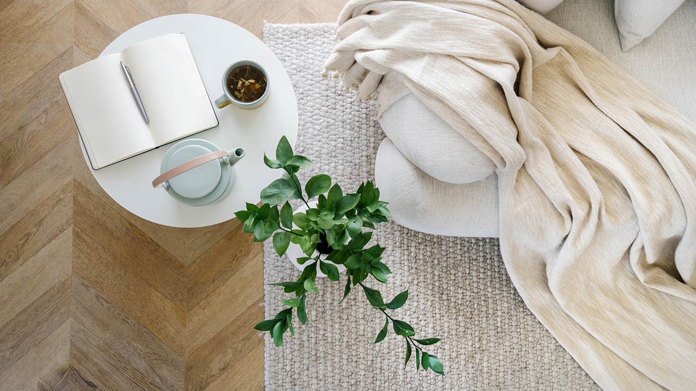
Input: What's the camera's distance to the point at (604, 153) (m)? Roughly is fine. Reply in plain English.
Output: I'd say 1.3 m.
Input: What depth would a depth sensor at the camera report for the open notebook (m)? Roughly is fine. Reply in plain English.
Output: That's 1.2 m.
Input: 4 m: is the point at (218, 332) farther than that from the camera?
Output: No
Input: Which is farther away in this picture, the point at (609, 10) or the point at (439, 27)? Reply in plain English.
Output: Looks like the point at (609, 10).
